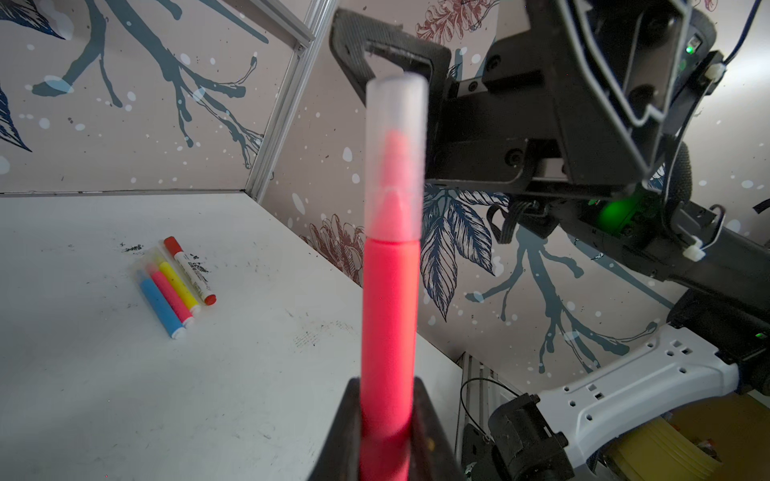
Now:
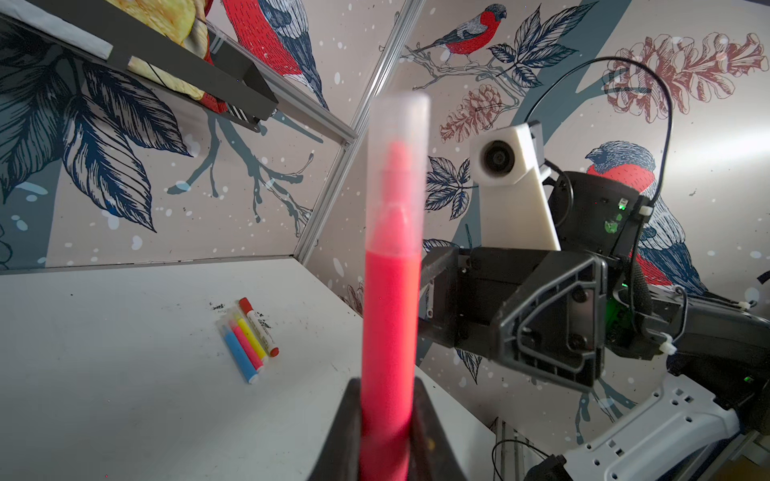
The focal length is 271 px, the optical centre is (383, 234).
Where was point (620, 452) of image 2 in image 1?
[599, 396]
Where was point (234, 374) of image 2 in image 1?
[152, 328]
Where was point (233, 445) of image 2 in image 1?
[143, 415]
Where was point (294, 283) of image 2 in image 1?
[244, 221]
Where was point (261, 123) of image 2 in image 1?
[172, 0]
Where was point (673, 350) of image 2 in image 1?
moved
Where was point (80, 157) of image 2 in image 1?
out of view
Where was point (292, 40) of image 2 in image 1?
out of view
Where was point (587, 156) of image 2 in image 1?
hidden
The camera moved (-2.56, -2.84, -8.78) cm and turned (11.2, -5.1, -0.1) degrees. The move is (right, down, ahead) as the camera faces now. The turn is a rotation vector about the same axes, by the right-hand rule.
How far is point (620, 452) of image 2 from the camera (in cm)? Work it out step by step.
Match in image 1: (599, 396)
Lens distortion: small, but non-square pixels can throw off triangulation
Depth by eye ≈ 33.7 cm
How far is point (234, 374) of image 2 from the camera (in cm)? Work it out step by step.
Match in image 1: (152, 328)
Lens distortion: small, but non-square pixels can throw off triangulation
Depth by eye ≈ 41.9 cm
